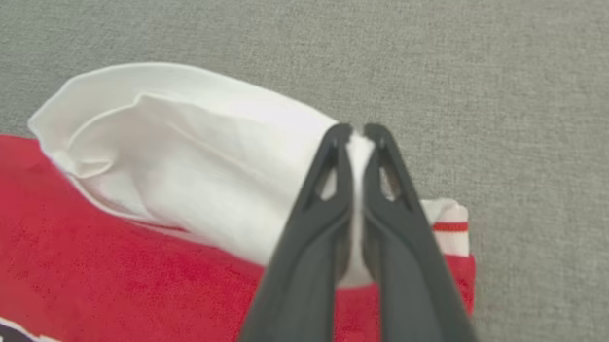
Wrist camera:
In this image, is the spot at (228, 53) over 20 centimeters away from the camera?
yes
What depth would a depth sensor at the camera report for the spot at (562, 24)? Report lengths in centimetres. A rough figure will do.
It's 22 centimeters away.
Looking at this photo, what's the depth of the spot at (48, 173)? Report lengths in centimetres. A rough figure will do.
Roughly 22 centimeters from the viewpoint.
